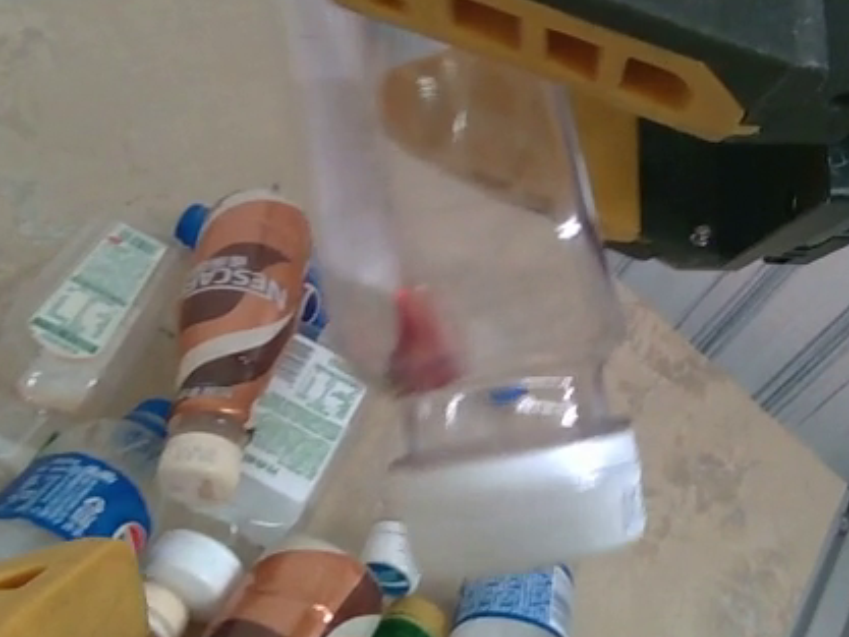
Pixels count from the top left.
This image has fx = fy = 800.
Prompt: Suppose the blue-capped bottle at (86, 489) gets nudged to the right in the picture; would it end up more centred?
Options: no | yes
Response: yes

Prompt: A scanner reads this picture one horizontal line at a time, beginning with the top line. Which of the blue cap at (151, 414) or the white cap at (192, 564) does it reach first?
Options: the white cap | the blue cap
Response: the blue cap

